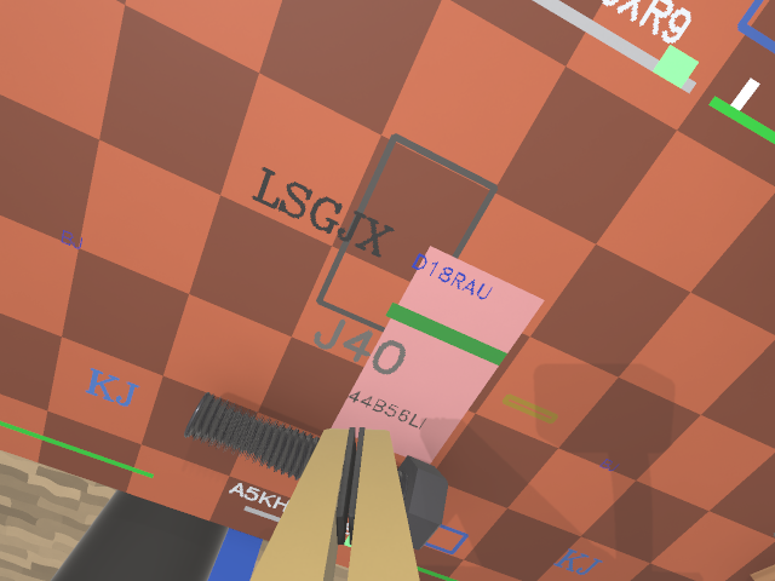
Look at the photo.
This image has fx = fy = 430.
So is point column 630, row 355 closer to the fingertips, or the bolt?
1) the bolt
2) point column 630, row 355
1
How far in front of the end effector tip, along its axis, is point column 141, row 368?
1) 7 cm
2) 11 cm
1
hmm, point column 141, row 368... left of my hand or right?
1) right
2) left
2
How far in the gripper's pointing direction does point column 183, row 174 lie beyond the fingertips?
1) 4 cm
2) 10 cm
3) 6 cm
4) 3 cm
3
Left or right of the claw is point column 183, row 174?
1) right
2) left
2
